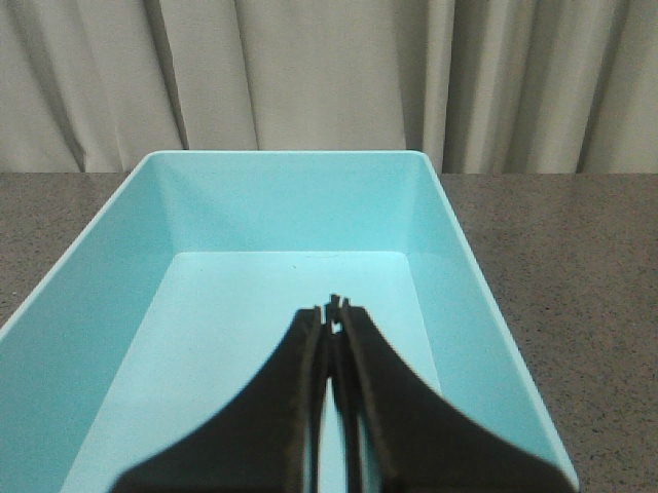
Operator: Can you see whether the spot at pixel (601, 37) or the spot at pixel (218, 217) is farther from the camera?
Robot: The spot at pixel (601, 37).
Operator: Can you see whether the spot at pixel (68, 120) or the spot at pixel (159, 182) is farther from the camera?
Robot: The spot at pixel (68, 120).
Operator: Can you see whether the spot at pixel (423, 417) or the spot at pixel (542, 66) is farther from the camera?
Robot: The spot at pixel (542, 66).
Operator: Is the spot at pixel (587, 36) at less than 80 centimeters from the camera? Answer yes or no.
Robot: Yes.
Operator: So how far is the spot at pixel (159, 182) from the spot at pixel (587, 36) (centimeters)?
Robot: 48.6 centimeters.
Operator: What's the distance between the spot at pixel (601, 37) and the spot at pixel (68, 120) (centimeters)?
Robot: 63.9 centimeters.
Operator: From the spot at pixel (542, 66), how far is the spot at pixel (218, 217) (centimeters)?
Robot: 43.3 centimeters.
